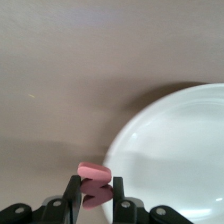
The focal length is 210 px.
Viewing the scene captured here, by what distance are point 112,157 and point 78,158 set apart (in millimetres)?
44

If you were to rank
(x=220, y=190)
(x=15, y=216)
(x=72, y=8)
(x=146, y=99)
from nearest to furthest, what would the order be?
(x=15, y=216) → (x=72, y=8) → (x=146, y=99) → (x=220, y=190)

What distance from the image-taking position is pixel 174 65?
187mm

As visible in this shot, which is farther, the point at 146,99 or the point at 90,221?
the point at 90,221

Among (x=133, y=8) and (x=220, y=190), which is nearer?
(x=133, y=8)

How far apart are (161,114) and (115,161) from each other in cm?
6.1

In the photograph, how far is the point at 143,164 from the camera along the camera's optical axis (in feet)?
0.679

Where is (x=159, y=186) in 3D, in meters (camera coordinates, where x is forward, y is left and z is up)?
(0.216, -0.050, -0.079)

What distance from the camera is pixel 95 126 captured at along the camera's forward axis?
0.665 ft

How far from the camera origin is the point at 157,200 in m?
0.220

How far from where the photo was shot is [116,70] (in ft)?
0.618

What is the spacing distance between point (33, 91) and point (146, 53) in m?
0.110

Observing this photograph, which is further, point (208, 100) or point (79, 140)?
point (79, 140)

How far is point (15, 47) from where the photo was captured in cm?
18.3

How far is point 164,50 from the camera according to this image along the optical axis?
0.184 meters

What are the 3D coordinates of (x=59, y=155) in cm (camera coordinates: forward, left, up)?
(21.1, 5.4, -4.4)

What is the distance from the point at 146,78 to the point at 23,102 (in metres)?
0.118

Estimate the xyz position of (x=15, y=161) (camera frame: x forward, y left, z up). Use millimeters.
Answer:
(214, 101, -52)

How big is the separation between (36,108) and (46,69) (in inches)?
1.53

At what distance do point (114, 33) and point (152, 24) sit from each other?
0.033 metres

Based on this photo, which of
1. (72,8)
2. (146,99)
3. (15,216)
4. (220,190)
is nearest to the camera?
(15,216)

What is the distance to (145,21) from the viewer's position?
0.177 metres

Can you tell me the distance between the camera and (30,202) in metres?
0.227
